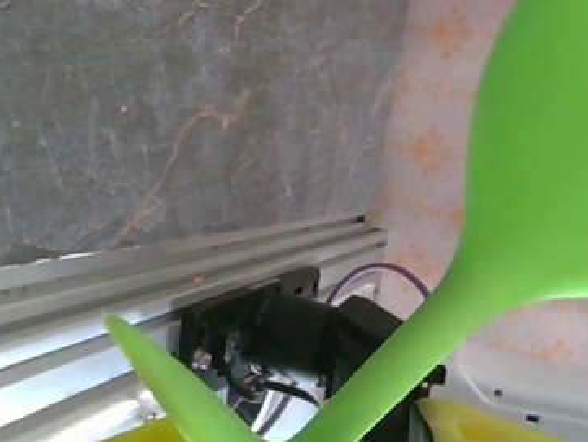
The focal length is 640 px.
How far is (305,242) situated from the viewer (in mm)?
614

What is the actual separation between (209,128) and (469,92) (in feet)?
1.432

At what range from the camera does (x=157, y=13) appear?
33.6 centimetres

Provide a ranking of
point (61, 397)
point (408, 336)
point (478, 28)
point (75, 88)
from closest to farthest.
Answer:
point (408, 336), point (75, 88), point (61, 397), point (478, 28)

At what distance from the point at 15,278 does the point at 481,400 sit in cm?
28.3

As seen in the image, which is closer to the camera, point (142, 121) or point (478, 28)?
point (142, 121)

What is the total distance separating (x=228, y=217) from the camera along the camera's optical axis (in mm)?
448

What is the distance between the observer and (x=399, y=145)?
781 millimetres

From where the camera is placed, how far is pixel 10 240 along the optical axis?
28.4 cm

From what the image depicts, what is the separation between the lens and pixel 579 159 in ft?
0.343

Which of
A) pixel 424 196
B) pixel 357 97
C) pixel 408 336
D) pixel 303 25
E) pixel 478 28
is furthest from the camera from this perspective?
pixel 424 196

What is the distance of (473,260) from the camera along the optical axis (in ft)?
0.367

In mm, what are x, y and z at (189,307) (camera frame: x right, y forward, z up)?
(-69, 431, -57)

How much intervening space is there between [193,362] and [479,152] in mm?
350

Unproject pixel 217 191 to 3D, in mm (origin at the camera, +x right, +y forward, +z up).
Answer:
(-51, 428, 20)

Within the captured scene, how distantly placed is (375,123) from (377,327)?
0.957 feet

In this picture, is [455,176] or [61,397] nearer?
[61,397]

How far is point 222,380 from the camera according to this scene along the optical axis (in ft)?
1.533

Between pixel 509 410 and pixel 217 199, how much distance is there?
232 millimetres

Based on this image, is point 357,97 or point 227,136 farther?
point 357,97

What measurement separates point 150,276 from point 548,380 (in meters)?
0.262

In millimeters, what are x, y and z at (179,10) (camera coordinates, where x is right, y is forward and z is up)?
(-63, 352, 116)

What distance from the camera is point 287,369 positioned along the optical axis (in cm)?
48.1
